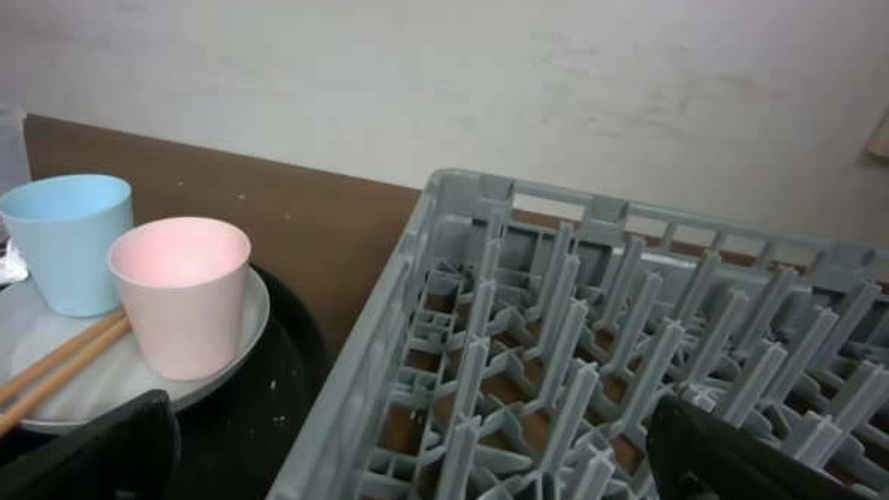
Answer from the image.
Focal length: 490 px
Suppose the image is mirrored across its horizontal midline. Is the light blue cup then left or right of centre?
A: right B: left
B

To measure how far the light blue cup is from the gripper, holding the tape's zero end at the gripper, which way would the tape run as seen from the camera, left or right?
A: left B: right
A

